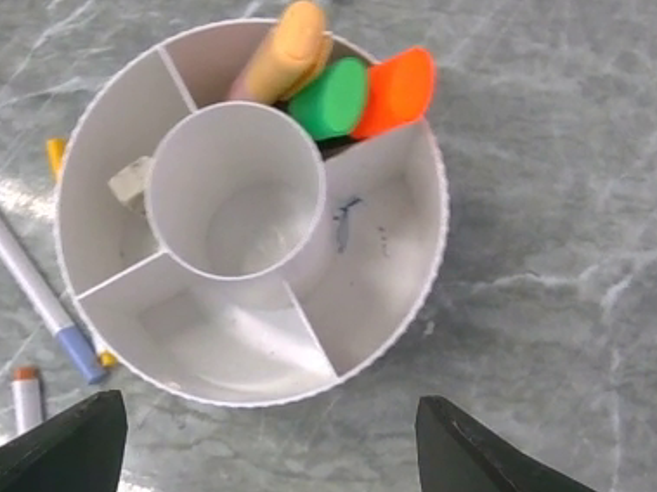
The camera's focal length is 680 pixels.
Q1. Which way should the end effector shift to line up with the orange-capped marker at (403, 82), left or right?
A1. right

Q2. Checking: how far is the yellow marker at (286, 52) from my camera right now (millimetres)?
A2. ~216mm

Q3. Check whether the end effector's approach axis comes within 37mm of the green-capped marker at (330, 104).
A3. yes

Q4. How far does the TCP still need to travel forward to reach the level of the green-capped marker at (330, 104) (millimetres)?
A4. ~121mm

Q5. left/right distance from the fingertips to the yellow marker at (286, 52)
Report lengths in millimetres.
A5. right 3mm

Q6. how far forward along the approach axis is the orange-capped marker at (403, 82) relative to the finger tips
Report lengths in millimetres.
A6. ~129mm

